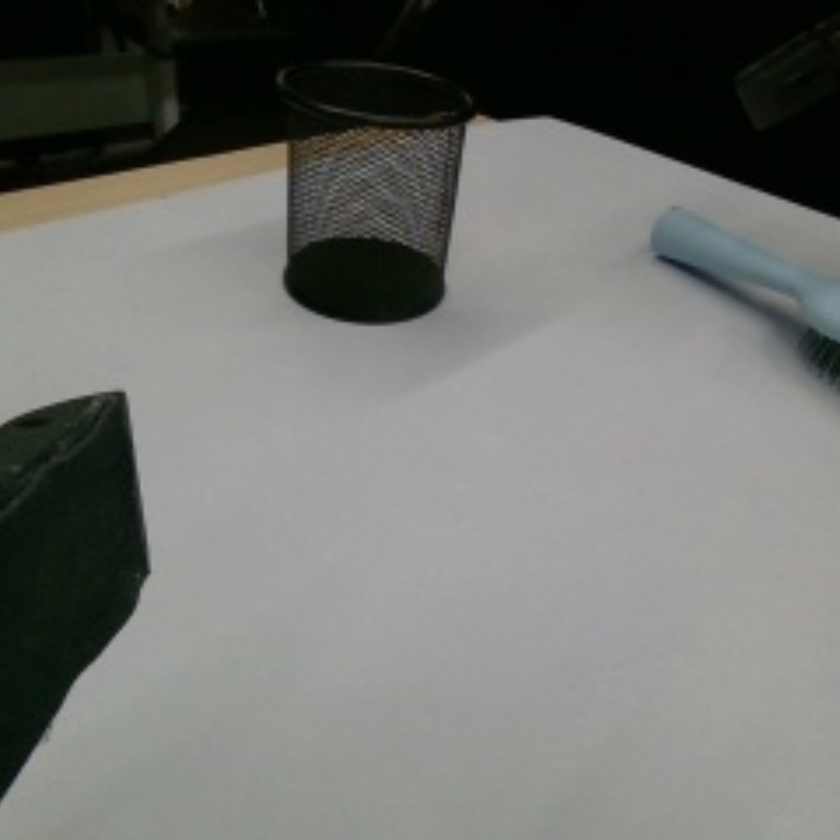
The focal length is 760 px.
[request] Need the cup @ <372, 124>'s length. Use a full sentence.
[reply] In real life, the cup @ <372, 124> is about 126 millimeters long.
[request] The cup @ <372, 124> width? Use a full sentence.
[reply] Width-wise, the cup @ <372, 124> comes in at 76 millimeters.
[request] Report the point-to-point distance between the cup @ <372, 124> and the brush handle @ <691, 243>. Use a full sentence.
[reply] As the crow flies, the cup @ <372, 124> to the brush handle @ <691, 243> is 222 millimeters.
